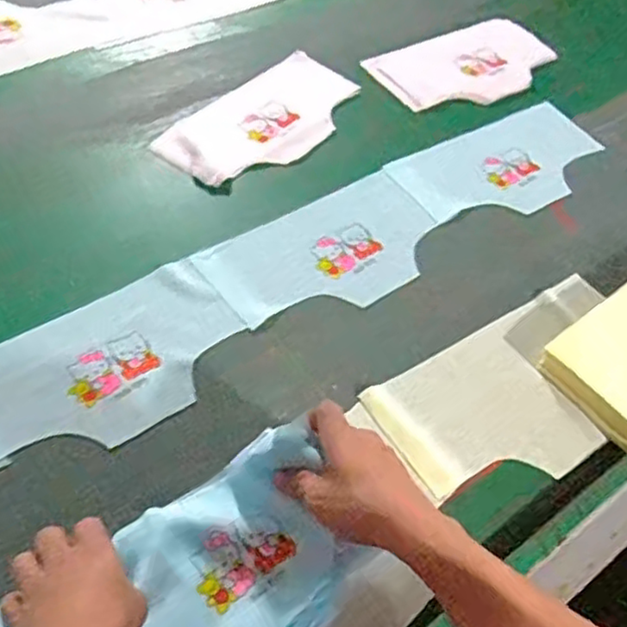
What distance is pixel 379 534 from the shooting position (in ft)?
1.479

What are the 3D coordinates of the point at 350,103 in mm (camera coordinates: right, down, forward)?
(50, -281, 917)

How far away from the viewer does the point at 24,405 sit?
61.0 centimetres

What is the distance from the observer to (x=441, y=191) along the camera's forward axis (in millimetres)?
825

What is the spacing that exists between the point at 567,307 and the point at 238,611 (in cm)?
46.9

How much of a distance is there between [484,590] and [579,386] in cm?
29.6

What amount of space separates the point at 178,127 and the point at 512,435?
0.537 metres

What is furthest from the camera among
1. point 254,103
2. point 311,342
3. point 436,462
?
point 254,103

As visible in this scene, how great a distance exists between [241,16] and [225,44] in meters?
0.083

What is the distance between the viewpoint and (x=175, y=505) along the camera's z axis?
21.69 inches

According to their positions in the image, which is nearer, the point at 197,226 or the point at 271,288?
the point at 271,288

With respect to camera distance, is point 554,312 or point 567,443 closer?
point 567,443

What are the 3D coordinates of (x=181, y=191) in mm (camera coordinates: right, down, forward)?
(-154, -142, 808)

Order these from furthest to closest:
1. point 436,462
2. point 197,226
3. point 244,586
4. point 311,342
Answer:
point 197,226, point 311,342, point 436,462, point 244,586

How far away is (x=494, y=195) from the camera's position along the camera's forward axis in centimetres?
83.9

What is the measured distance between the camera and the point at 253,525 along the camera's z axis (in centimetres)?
53.2

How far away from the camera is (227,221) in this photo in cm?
79.4

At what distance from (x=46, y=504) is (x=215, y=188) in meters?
0.400

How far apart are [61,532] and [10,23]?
2.458 feet

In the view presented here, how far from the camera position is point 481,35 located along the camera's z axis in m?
1.045

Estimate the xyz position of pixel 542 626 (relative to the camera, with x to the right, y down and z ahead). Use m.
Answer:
(0.140, 0.192, 0.408)

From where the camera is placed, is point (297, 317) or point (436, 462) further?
point (297, 317)

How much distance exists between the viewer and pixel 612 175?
2.869 ft
